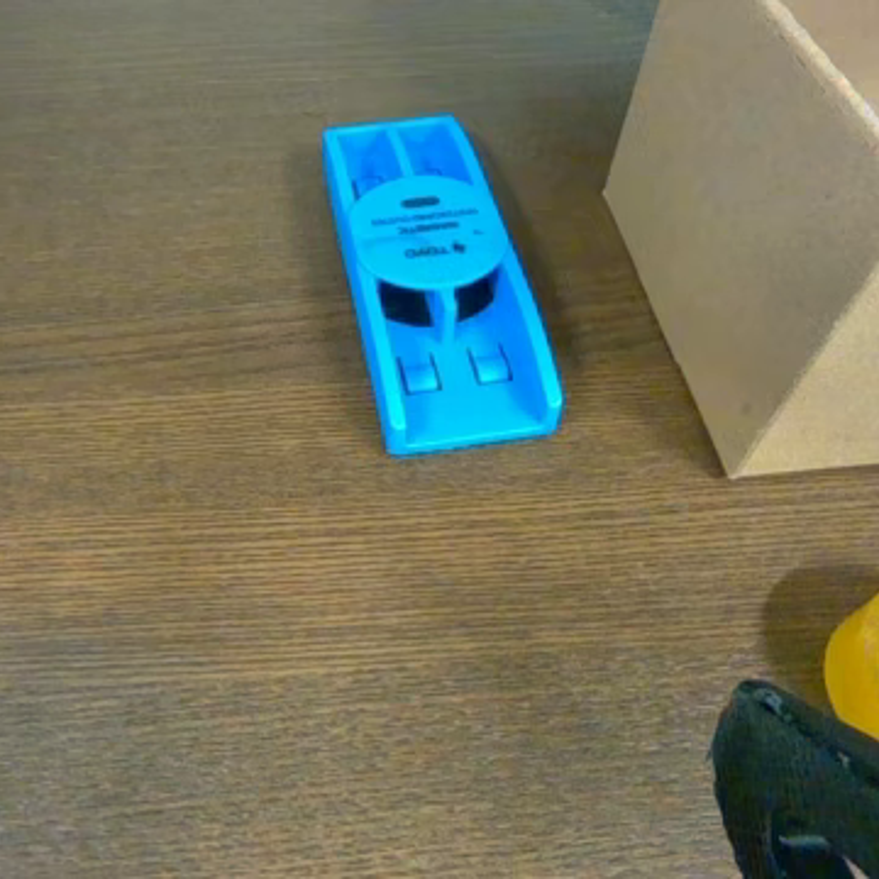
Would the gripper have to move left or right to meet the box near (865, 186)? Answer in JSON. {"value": "right"}
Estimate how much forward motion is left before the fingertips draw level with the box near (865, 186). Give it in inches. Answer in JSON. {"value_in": 4.0}
